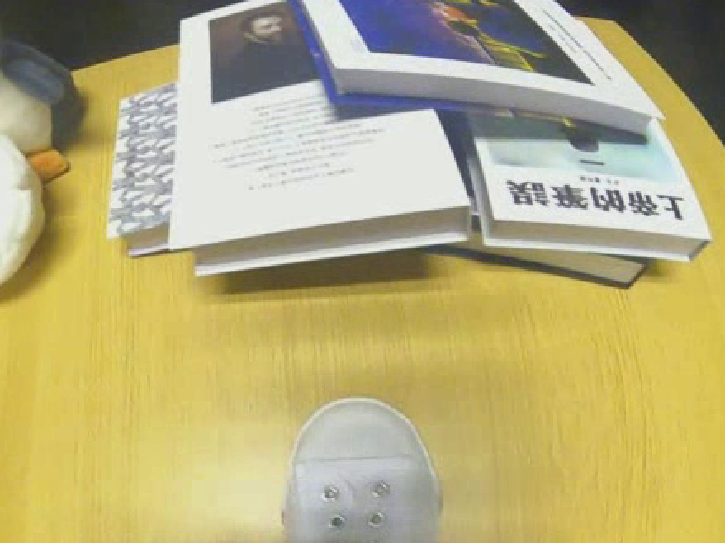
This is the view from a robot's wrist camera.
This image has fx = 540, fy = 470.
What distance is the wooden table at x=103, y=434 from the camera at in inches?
About 12.5 inches

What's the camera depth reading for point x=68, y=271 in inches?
About 15.0 inches

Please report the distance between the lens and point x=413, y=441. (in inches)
About 11.0 inches

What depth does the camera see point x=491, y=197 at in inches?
About 12.6 inches

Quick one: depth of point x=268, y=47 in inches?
About 14.2 inches

